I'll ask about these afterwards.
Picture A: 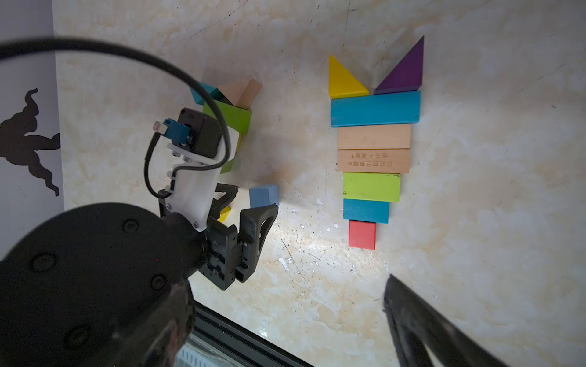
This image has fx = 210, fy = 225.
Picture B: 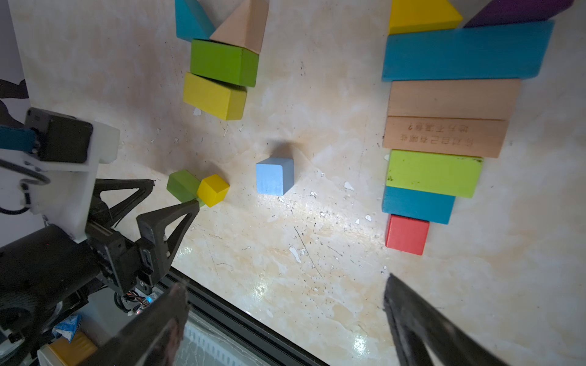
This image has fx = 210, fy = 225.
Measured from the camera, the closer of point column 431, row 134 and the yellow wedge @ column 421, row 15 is the yellow wedge @ column 421, row 15.
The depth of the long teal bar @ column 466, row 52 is 13.9 cm.
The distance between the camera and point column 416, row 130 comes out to 16.2 cm.
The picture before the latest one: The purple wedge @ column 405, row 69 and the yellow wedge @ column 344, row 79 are 5.7 cm apart.
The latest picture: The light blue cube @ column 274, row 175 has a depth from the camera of 20.4 cm.
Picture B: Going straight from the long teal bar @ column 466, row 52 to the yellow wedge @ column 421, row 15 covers 4.0 cm.
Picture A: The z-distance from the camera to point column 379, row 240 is 25.3 cm.
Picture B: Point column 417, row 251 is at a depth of 18.2 cm.
